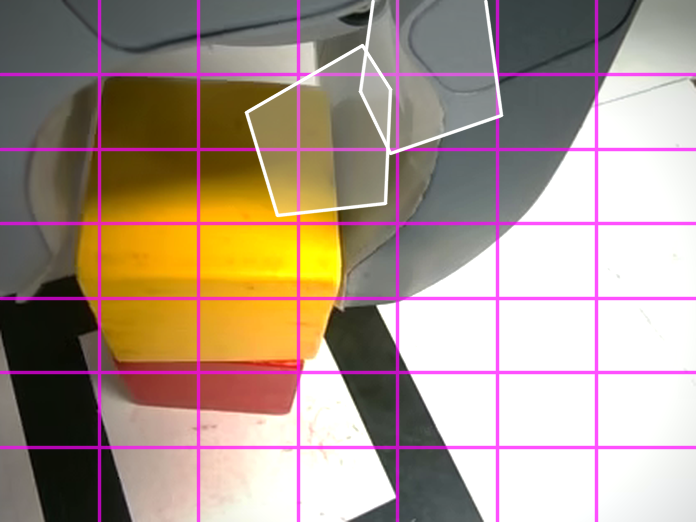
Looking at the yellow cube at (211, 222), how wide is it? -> I'd say 3.8 cm.
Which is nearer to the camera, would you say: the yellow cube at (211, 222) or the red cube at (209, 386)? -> The yellow cube is closest.
